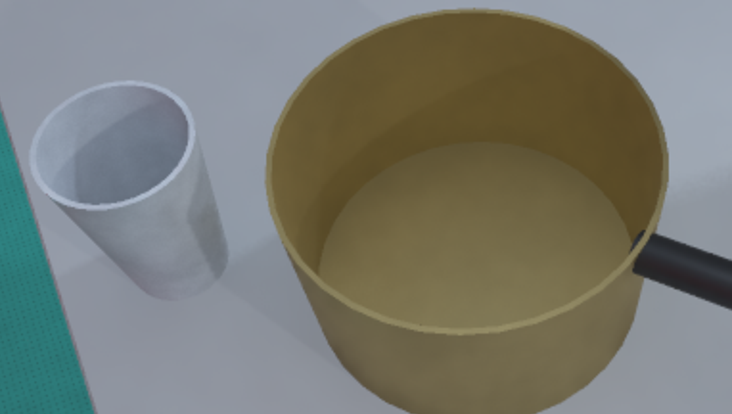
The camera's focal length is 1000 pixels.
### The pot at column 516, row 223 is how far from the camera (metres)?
0.604 metres

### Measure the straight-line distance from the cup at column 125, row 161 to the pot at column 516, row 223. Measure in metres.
0.225 metres

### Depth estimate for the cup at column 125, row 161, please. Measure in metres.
0.594 metres

